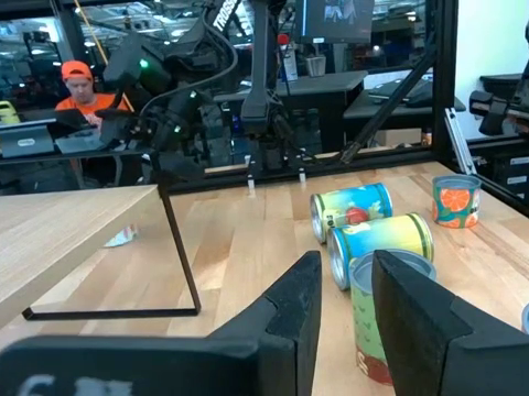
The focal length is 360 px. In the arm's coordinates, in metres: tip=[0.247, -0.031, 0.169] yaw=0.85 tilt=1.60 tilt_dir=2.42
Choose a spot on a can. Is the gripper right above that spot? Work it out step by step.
Can: at (346, 207)
Spot straight below the gripper: below the picture
Offset right in the picture ~ 0.026 m
Offset up in the picture ~ 0.343 m
Picture right, in the arm's axes = (cos(yaw), sin(yaw)) = (cos(0.85), sin(0.85)) = (0.660, 0.751)
Picture up, in the arm's axes = (-sin(yaw), cos(yaw)) = (-0.751, 0.660)
Move = offset right * picture right + offset up * picture up = 0.026 * (0.660, 0.751) + 0.343 * (-0.751, 0.660) = (-0.240, 0.246) m
Goal = tip + move = (0.247, -0.031) + (-0.240, 0.246) = (0.007, 0.215) m
Distance to move = sqrt((-0.240)**2 + 0.246**2) = 0.344 m
Lined up (within 0.02 m)? 0.344 >= 0.02, so no
